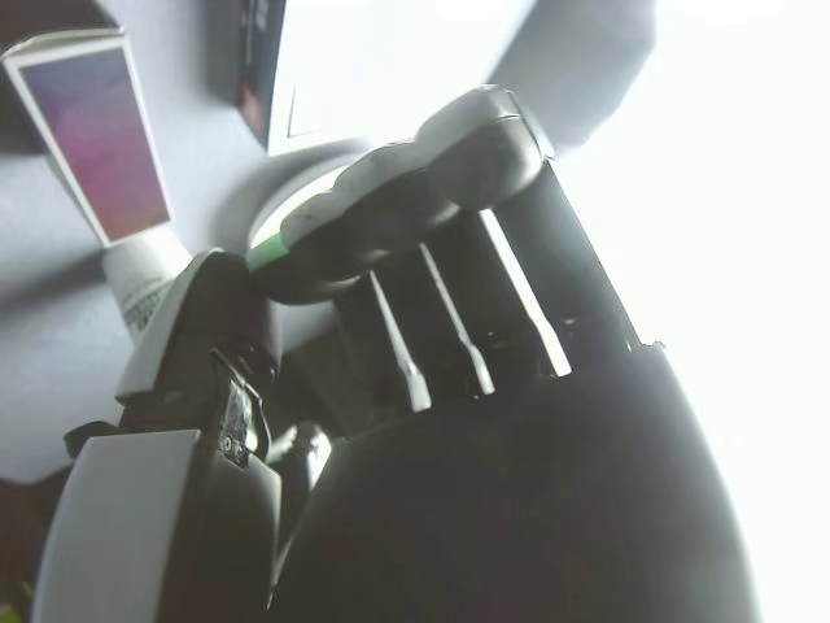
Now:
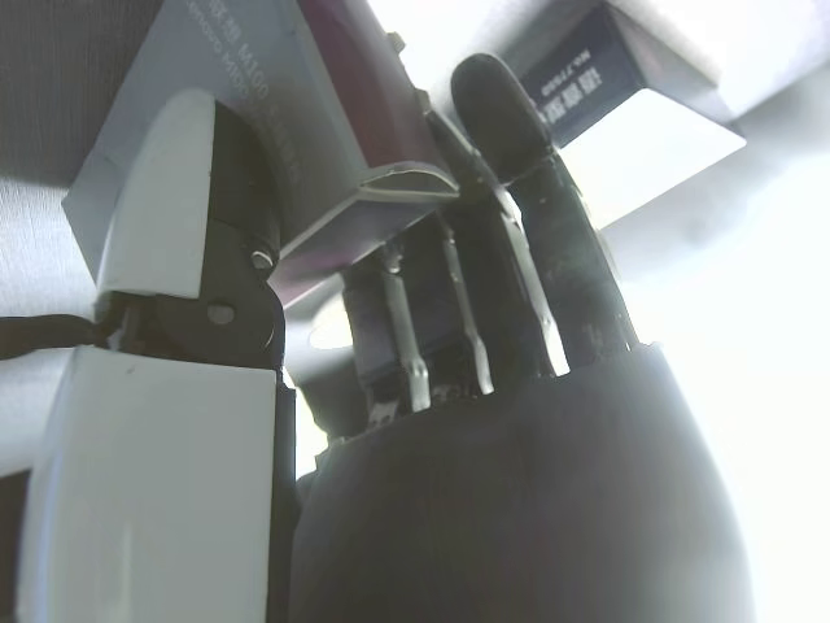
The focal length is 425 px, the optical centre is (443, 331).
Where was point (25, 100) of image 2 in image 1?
out of view
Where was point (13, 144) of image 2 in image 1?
out of view
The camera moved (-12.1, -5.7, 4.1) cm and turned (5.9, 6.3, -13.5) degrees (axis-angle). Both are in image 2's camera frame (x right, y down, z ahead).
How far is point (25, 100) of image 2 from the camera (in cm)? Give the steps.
Match in image 1: out of view, so can't triangulate
Estimated depth ≈ 10.9 cm
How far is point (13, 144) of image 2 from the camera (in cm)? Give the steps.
Match in image 1: out of view, so can't triangulate
Estimated depth ≈ 12.0 cm
